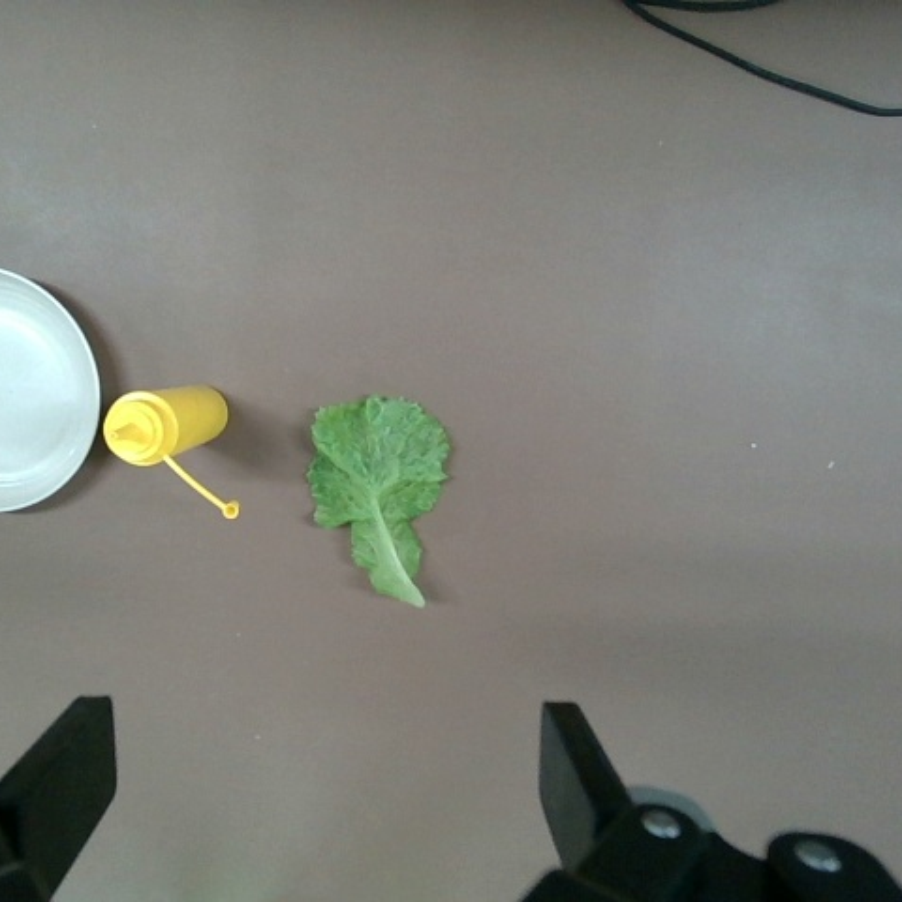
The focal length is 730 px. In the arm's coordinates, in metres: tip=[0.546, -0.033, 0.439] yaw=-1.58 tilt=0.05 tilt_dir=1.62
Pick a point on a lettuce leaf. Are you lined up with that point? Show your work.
Lettuce leaf: pixel (374, 474)
Where the gripper would land: (389, 465)
Offset right in the image ~ -0.012 m
Offset up in the image ~ -0.007 m
Image right, in the arm's axes = (cos(yaw), sin(yaw)) = (cos(-1.58), sin(-1.58)) = (-0.009, -1.000)
Image up, in the arm's axes = (-sin(yaw), cos(yaw)) = (1.000, -0.009)
Move = offset right * image right + offset up * image up = -0.012 * (-0.009, -1.000) + (-0.007) * (1.000, -0.009) = (-0.007, 0.012) m
Target = tip + move = (0.546, -0.033) + (-0.007, 0.012) = (0.539, -0.021) m
Length of the move = sqrt((-0.007)**2 + 0.012**2) = 0.014 m
Lined up (within 0.02 m)? 0.014 < 0.02, so yes
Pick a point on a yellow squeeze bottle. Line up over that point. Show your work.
Yellow squeeze bottle: pixel (149, 427)
Where the gripper would land: (389, 465)
Offset right in the image ~ -0.148 m
Offset up in the image ~ 0.044 m
Image right, in the arm's axes = (cos(yaw), sin(yaw)) = (cos(-1.58), sin(-1.58)) = (-0.009, -1.000)
Image up, in the arm's axes = (-sin(yaw), cos(yaw)) = (1.000, -0.009)
Move = offset right * image right + offset up * image up = -0.148 * (-0.009, -1.000) + 0.044 * (1.000, -0.009) = (0.045, 0.148) m
Target = tip + move = (0.546, -0.033) + (0.045, 0.148) = (0.591, 0.115) m
Length of the move = sqrt(0.045**2 + 0.148**2) = 0.155 m
Lined up already (within 0.02 m)? 0.155 >= 0.02, so no
